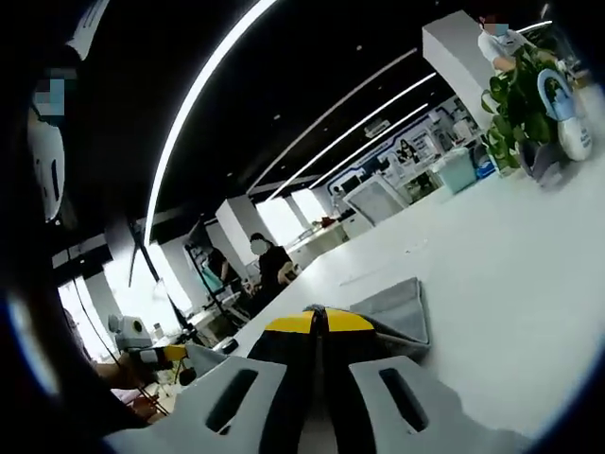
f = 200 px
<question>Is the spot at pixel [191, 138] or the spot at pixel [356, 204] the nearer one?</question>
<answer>the spot at pixel [356, 204]</answer>
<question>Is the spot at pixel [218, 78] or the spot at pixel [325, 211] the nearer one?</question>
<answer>the spot at pixel [218, 78]</answer>
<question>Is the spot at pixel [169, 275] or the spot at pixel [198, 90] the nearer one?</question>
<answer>the spot at pixel [198, 90]</answer>
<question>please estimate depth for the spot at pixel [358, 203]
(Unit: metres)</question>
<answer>1.44 metres</answer>
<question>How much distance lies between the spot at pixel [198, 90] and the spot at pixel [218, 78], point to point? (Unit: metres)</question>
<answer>0.57 metres</answer>
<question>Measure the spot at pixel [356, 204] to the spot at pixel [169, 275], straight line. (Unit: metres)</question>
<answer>4.35 metres</answer>
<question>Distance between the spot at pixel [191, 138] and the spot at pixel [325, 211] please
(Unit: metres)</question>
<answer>4.13 metres</answer>
